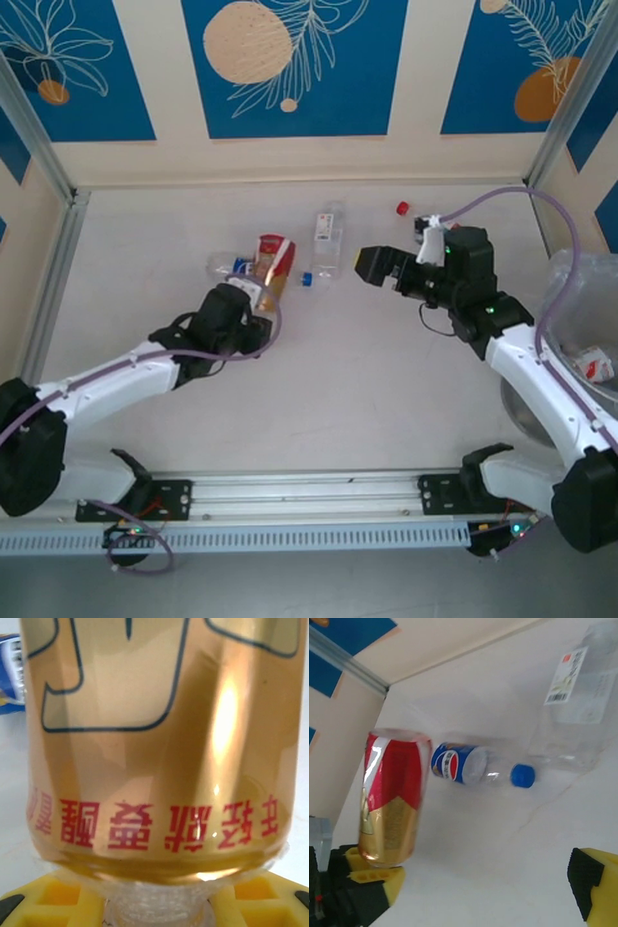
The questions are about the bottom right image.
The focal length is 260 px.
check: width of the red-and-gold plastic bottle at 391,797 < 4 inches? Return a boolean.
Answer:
true
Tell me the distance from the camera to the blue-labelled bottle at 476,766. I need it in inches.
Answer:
14.7 inches
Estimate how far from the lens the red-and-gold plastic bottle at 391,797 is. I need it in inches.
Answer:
9.9 inches
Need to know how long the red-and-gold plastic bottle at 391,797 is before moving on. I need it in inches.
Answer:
5.7 inches
